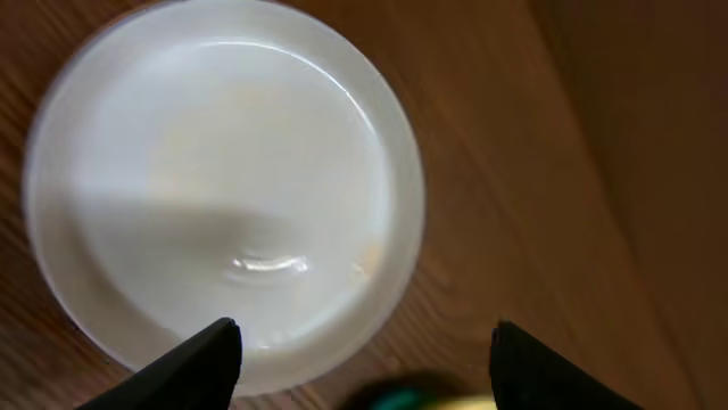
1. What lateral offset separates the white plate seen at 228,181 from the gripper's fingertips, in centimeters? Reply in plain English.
Measured left/right from the fingertips, the white plate seen at 228,181 sits 7.0 centimeters to the left.
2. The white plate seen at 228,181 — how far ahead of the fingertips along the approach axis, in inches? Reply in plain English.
The forward offset of the white plate seen at 228,181 from the gripper's fingertips along the gripper's pointing direction is 4.1 inches.
